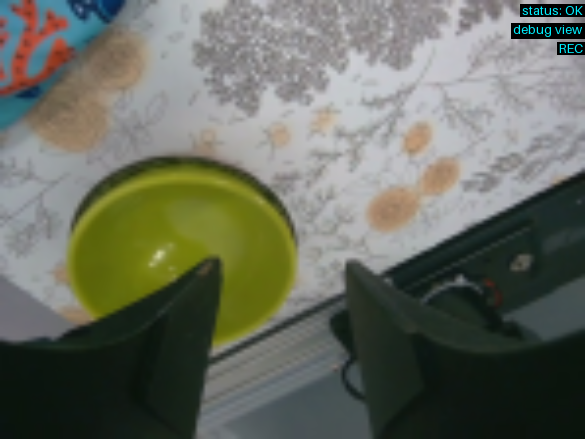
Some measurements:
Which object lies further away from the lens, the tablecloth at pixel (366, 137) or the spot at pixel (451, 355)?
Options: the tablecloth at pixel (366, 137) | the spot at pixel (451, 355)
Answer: the tablecloth at pixel (366, 137)
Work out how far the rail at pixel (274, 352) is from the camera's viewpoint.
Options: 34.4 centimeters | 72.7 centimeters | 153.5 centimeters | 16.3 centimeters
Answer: 34.4 centimeters
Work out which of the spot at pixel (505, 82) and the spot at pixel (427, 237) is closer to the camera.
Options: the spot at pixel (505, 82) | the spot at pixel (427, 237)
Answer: the spot at pixel (505, 82)
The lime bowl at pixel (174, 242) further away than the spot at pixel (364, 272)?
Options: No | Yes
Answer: Yes
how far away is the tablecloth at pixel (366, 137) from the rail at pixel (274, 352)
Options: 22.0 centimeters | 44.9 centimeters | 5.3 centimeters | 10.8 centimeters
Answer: 22.0 centimeters
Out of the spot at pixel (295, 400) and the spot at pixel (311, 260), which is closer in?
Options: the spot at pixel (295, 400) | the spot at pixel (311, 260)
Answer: the spot at pixel (311, 260)
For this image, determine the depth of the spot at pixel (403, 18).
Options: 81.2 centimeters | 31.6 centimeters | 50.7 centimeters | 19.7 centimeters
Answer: 19.7 centimeters
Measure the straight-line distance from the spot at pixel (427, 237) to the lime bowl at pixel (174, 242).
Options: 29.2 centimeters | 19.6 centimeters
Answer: 19.6 centimeters
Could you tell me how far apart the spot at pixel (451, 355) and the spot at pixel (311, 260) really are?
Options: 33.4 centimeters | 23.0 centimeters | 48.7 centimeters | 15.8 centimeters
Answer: 23.0 centimeters
